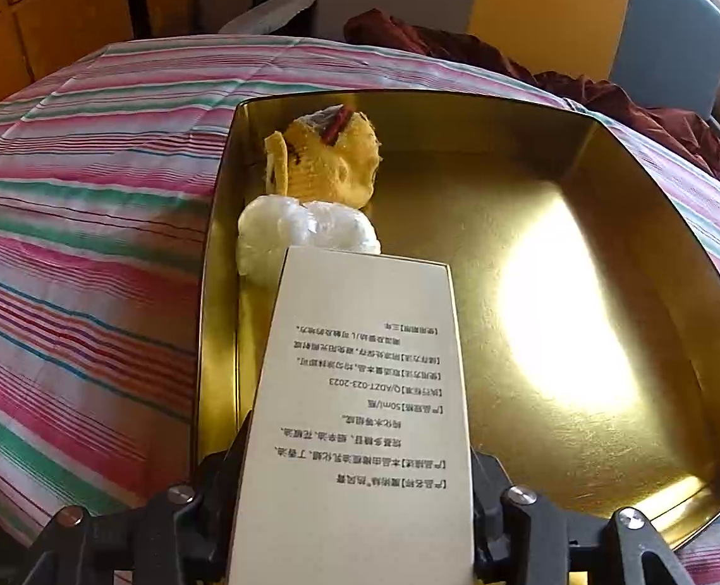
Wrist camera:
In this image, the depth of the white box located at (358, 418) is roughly 85 millimeters.
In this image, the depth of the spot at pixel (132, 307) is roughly 182 millimeters.
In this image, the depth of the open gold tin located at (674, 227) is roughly 191 millimeters.
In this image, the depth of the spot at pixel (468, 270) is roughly 210 millimeters.
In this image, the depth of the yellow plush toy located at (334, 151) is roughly 200 millimeters.
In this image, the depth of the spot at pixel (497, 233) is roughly 230 millimeters.
